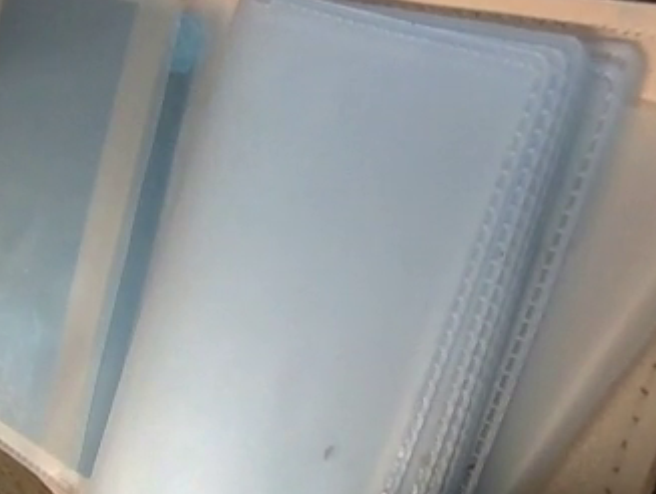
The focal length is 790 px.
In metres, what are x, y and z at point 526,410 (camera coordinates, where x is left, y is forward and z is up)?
(-0.022, 0.085, -0.018)

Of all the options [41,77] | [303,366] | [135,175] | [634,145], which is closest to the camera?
[634,145]

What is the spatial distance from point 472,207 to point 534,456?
29 millimetres

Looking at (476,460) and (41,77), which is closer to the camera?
(476,460)

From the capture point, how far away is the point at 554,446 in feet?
0.28

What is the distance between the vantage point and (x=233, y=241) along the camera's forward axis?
4.49 inches

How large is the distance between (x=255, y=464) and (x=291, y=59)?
2.21 inches

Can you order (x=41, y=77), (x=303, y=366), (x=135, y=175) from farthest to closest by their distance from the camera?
1. (x=41, y=77)
2. (x=135, y=175)
3. (x=303, y=366)

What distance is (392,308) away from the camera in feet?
0.31

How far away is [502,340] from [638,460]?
1.9cm

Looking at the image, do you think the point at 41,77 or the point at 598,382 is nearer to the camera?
the point at 598,382

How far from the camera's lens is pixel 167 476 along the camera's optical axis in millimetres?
118

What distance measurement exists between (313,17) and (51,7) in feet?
0.25

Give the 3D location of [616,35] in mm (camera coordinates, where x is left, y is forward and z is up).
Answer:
(-31, 86, 23)

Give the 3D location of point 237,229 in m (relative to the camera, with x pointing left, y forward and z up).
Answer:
(0.013, 0.114, 0.002)

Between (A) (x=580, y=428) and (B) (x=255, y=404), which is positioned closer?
(A) (x=580, y=428)

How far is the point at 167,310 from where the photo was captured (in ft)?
0.40

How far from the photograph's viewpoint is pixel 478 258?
8.8 centimetres

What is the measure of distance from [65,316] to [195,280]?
0.04m

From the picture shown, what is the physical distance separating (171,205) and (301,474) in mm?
50

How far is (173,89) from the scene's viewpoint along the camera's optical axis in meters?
0.14

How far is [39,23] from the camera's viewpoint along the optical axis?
164mm

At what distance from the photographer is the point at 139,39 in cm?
14.4
